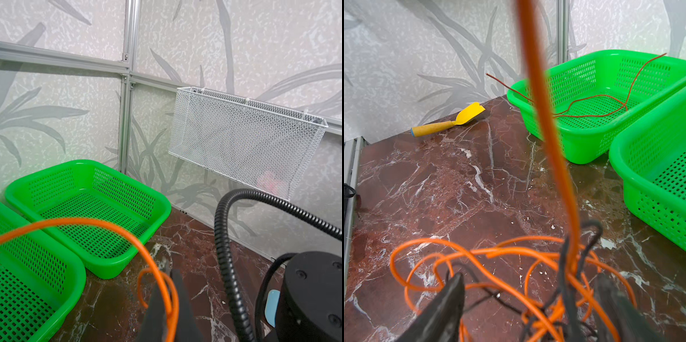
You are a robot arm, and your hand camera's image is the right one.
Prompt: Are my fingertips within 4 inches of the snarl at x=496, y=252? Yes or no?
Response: no

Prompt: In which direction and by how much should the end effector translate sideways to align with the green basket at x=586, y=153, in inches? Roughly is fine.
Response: right: 4 inches

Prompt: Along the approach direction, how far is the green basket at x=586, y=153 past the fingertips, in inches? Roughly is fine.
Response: roughly 10 inches

